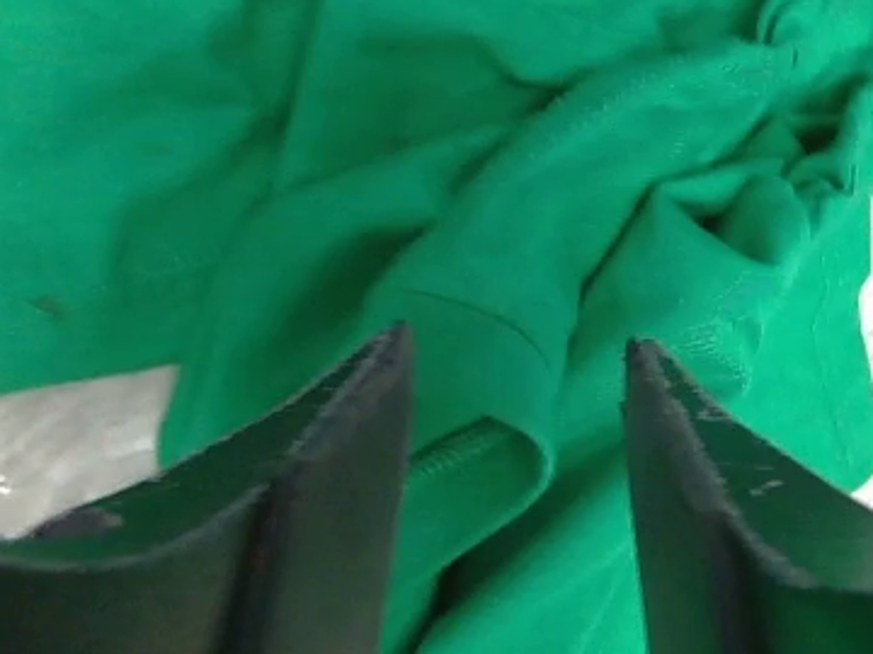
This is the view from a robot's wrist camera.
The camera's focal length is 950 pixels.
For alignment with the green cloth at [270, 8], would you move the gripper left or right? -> left
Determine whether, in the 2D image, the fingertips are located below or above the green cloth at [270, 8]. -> below
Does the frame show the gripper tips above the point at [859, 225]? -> no
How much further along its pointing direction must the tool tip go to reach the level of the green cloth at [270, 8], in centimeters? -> 8.2
